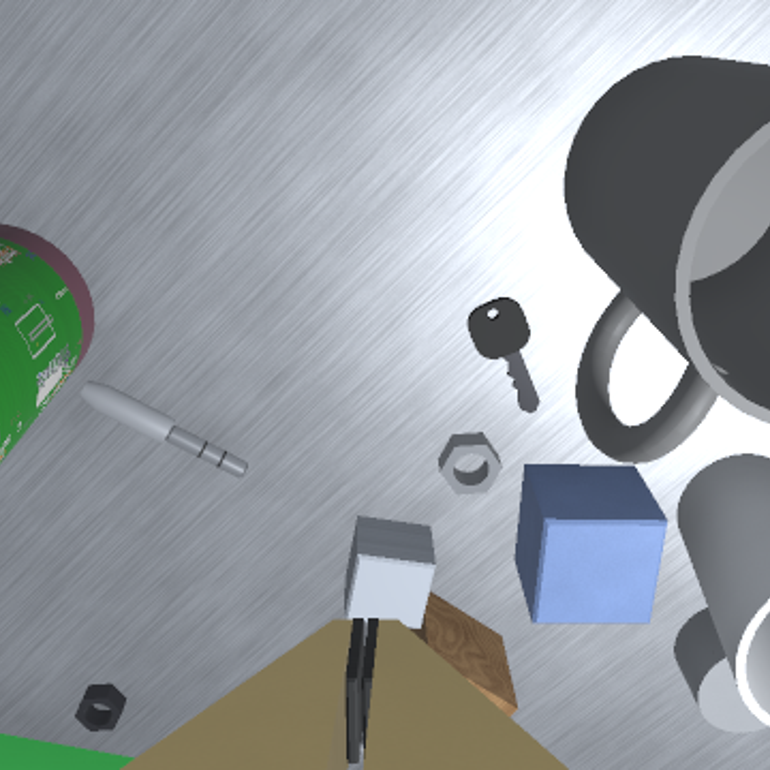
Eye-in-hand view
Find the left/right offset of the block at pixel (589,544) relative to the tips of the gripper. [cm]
Should be 6.6cm to the right.
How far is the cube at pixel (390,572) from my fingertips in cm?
The gap is 13.8cm.
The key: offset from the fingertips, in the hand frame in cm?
The move is 4.0cm to the right, 2.8cm up and 14.7cm forward.
